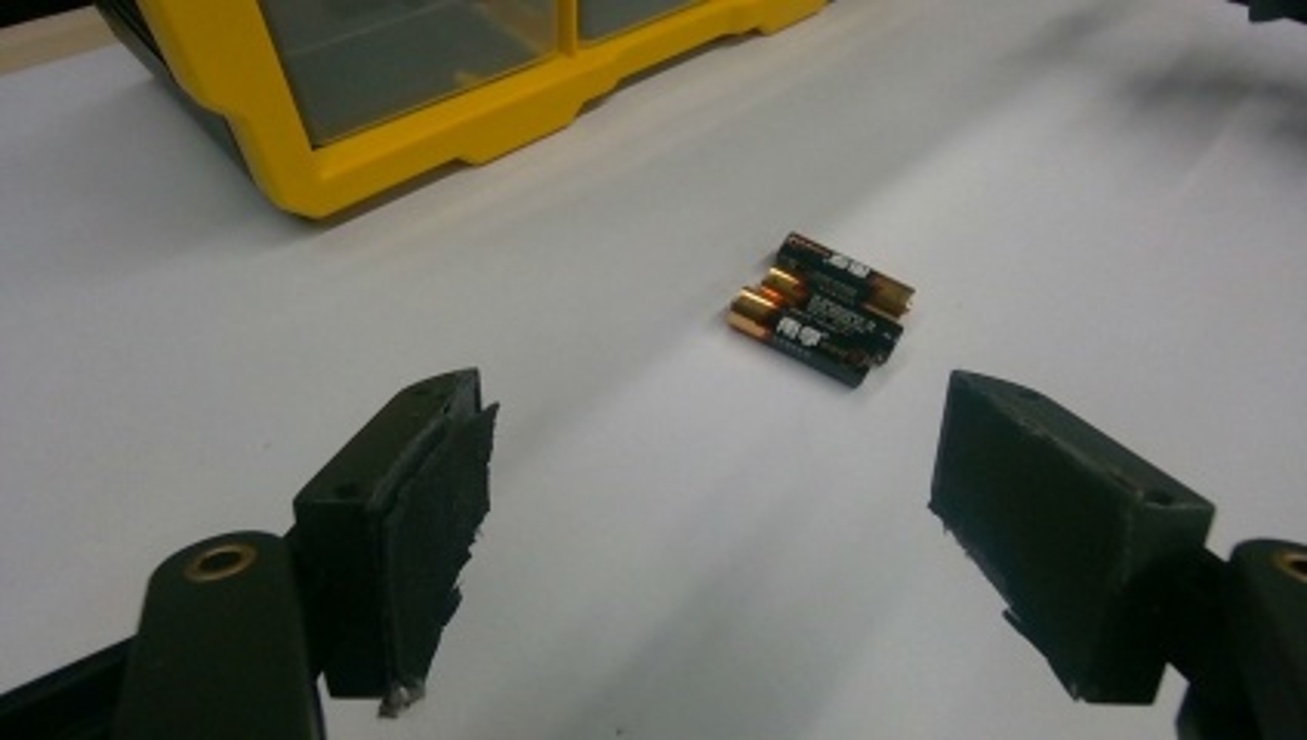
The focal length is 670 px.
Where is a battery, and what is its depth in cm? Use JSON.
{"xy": [836, 275], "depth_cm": 23.5}
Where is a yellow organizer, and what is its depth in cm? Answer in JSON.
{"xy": [356, 90], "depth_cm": 23.1}
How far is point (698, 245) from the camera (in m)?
0.26
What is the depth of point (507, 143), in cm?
28.0
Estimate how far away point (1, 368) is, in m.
0.20
